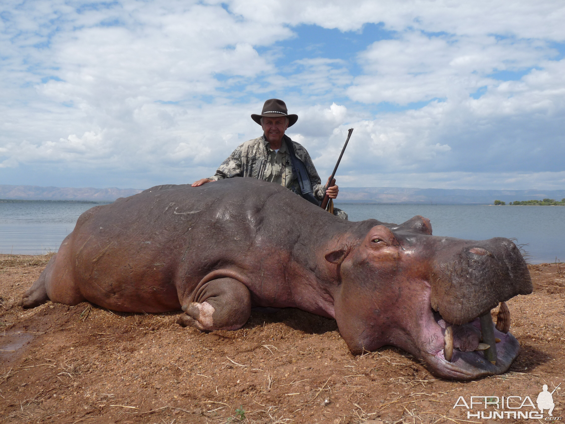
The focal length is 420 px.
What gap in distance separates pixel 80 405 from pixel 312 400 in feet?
5.60

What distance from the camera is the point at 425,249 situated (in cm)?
320

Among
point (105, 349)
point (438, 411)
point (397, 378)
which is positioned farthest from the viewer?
point (105, 349)

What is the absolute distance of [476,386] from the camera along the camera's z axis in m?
2.88

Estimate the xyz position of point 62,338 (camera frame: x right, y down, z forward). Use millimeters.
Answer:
(-2368, 1362, 4480)

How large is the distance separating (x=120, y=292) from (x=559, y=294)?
589cm

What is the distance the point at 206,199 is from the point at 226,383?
2199 millimetres

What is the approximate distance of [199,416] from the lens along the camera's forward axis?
278 centimetres

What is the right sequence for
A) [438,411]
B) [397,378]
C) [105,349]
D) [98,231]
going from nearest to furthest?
[438,411] → [397,378] → [105,349] → [98,231]

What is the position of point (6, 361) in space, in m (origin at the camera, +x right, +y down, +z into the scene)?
(-2.63, 1.42, 3.97)

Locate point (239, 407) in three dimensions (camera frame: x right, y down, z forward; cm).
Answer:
(-29, 133, 284)

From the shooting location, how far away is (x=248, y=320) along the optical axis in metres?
4.46

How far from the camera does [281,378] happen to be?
3.24m

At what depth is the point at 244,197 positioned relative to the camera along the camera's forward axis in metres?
4.71

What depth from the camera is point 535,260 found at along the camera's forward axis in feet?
40.1

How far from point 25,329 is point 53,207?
6227cm

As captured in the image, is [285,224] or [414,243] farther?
[285,224]

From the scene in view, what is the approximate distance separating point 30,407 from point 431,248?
3220 mm

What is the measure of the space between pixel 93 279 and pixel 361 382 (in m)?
3.46

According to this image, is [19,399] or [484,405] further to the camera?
[19,399]

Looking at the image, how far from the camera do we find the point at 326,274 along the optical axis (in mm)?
3998

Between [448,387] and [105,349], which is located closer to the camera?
[448,387]

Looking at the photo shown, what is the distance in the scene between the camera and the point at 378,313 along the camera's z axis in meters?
3.46
